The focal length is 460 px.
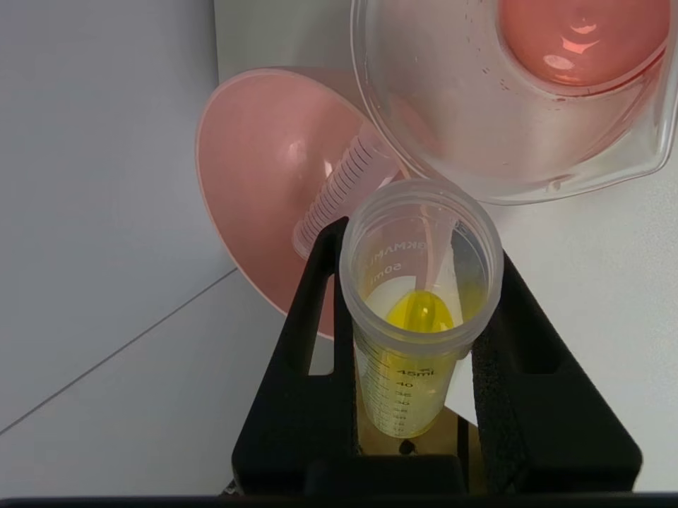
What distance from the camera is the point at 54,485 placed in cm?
37.5

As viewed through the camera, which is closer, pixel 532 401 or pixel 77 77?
pixel 532 401

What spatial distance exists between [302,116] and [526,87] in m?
0.116

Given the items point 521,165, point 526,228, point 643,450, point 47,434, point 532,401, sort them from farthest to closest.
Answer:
point 47,434 → point 643,450 → point 526,228 → point 521,165 → point 532,401

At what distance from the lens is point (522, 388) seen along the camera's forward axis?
7.2 centimetres

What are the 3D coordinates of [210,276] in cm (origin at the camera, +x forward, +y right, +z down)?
(42.9, -11.8, 2.0)

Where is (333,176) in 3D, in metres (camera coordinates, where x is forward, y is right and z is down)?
(0.241, -0.002, -0.041)

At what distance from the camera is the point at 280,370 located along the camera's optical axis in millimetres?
80

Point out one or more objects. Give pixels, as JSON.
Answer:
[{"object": "beaker", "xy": [656, 152]}, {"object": "empty clear graduated tube", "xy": [345, 184]}]

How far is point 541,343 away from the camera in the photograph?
3.19 inches

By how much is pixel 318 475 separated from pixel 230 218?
237mm

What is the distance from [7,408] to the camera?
311mm

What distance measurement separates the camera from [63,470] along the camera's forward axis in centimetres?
37.7

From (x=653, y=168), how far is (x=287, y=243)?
22.4cm

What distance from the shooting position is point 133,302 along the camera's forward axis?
1.188 ft

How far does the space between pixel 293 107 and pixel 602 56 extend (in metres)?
0.146

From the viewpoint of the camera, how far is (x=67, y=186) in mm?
274

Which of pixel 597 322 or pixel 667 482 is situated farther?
pixel 667 482
